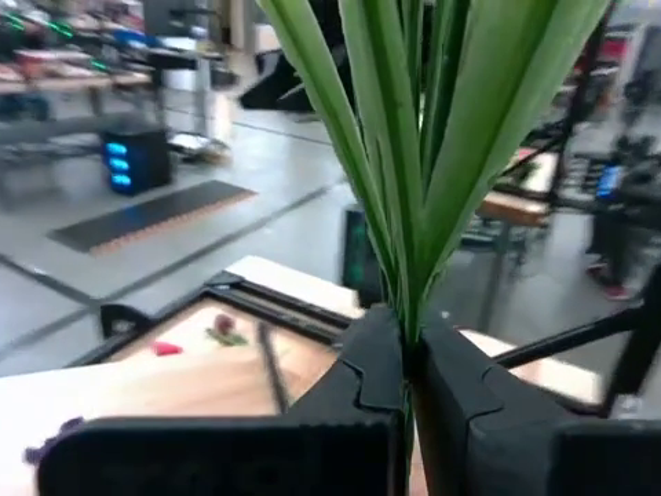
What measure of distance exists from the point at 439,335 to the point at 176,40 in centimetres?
441.2

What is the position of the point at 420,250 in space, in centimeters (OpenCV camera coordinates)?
(1.9, 0.0, 9.0)

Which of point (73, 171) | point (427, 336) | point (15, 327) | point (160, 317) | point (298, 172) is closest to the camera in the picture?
point (427, 336)

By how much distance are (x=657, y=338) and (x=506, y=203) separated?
115.0cm

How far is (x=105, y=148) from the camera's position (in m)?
3.387

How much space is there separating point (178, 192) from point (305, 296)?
10.045ft

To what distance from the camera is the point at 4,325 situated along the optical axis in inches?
84.71

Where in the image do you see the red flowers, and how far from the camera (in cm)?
(405, 328), 9.0 cm

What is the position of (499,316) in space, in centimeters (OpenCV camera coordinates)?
(93.4, 37.7, 239.0)

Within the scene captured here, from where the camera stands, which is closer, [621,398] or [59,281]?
[621,398]

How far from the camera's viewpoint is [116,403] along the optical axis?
47.0 centimetres

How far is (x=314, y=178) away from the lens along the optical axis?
428.3 centimetres

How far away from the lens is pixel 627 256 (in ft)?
7.893

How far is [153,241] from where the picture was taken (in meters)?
2.949

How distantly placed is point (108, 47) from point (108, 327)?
357.7 cm

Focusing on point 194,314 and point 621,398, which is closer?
point 621,398

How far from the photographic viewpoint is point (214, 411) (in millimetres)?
467

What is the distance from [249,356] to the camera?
0.547 m
